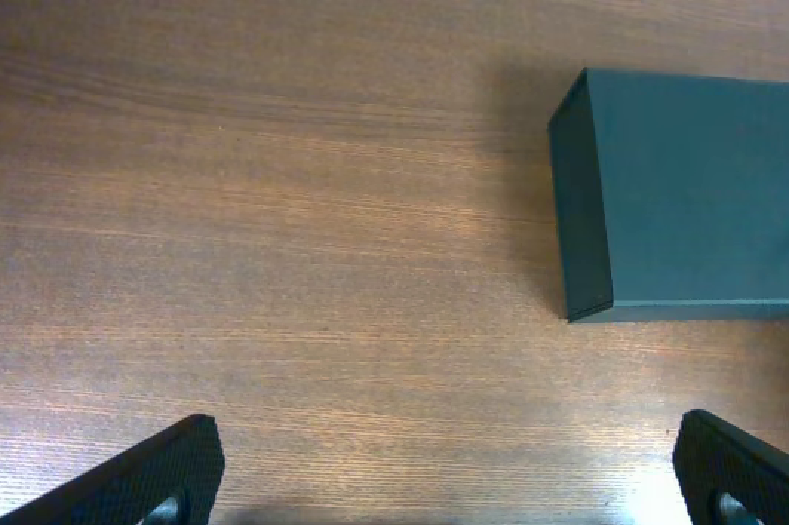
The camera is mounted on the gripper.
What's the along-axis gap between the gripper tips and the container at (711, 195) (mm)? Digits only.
267
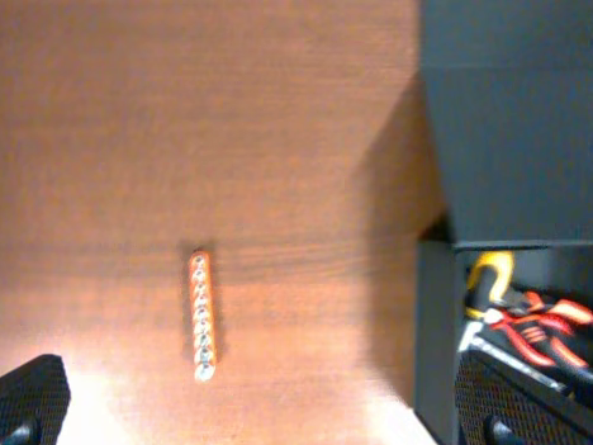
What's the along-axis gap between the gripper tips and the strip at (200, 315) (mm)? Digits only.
252
